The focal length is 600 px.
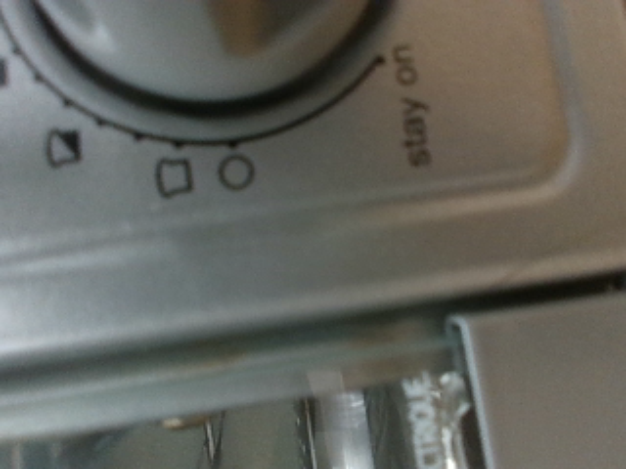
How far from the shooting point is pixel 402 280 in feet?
0.190

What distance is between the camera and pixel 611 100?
62 millimetres

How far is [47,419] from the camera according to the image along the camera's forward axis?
0.059m

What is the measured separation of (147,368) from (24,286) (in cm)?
1.4

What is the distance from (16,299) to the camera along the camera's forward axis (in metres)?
0.056

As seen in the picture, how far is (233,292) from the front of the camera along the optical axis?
2.24 inches

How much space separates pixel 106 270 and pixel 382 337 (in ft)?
0.091

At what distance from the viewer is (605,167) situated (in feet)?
0.199

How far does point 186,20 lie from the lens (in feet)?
0.165

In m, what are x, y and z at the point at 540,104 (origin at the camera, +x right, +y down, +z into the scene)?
(0.022, -0.013, 0.061)

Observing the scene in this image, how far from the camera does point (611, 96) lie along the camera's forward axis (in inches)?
2.43

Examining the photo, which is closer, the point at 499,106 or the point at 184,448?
the point at 499,106

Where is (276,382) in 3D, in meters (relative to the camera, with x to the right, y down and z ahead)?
(-0.005, 0.015, 0.060)

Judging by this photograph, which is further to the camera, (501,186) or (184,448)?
(184,448)

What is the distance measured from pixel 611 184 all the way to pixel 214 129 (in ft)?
0.131

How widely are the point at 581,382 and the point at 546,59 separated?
0.106 ft

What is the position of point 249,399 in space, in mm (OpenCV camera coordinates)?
(-7, 17, 60)

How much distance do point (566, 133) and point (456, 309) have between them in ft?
0.068

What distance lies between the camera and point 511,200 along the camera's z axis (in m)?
0.059

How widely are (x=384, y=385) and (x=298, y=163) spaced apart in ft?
0.083

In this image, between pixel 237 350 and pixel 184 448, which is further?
pixel 184 448
